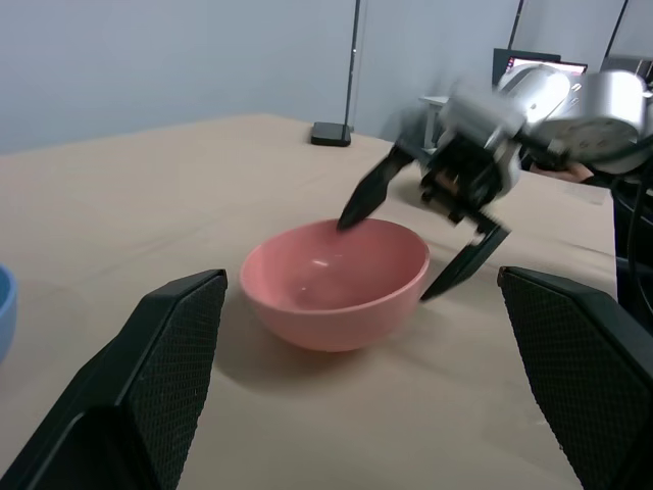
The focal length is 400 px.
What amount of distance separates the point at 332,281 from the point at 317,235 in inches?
1.52

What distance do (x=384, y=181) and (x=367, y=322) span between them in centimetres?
12.2

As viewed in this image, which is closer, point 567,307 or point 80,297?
point 567,307

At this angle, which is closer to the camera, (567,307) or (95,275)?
(567,307)

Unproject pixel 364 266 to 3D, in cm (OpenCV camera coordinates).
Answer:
(2.9, 1.6, 31.3)

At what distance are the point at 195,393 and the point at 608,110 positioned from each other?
324 millimetres

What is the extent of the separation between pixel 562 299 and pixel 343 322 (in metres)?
0.16

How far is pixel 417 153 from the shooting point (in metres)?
0.30

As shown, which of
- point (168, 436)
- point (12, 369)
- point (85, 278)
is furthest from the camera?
point (85, 278)

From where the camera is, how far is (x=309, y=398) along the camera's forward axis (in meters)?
0.23

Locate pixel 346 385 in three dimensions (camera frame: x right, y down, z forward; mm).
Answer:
(12, 85, 245)

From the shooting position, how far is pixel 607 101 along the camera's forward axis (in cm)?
28.1

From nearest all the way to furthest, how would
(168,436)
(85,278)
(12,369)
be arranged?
(168,436) → (12,369) → (85,278)

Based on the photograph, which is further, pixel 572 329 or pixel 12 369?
pixel 12 369

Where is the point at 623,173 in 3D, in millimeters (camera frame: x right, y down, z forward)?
(235, -58, 315)

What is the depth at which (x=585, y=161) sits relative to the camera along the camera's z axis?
32.3cm

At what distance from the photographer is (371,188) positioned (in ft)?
1.01

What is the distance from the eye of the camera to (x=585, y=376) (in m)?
0.07

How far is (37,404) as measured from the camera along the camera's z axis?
224 millimetres

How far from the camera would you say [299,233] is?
0.32 meters

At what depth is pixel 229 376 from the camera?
0.800 ft

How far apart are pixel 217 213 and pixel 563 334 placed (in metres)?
0.43

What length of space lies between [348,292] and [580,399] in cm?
23.9
